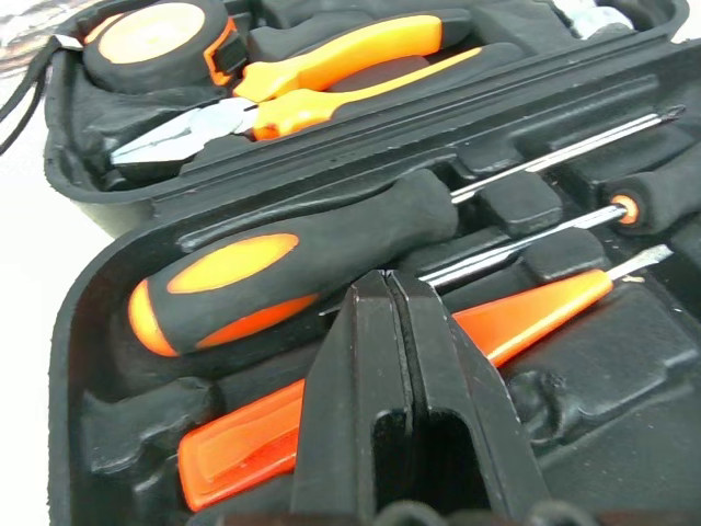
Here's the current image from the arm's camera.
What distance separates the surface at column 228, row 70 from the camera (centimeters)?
18.0 centimeters
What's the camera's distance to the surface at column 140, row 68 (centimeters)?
16.3 centimeters
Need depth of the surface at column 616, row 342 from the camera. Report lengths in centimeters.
10.0 centimeters
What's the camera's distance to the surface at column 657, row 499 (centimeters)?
9.9 centimeters
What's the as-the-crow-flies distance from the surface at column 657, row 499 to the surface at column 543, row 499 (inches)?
2.9 inches
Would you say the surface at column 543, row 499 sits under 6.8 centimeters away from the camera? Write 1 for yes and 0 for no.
1
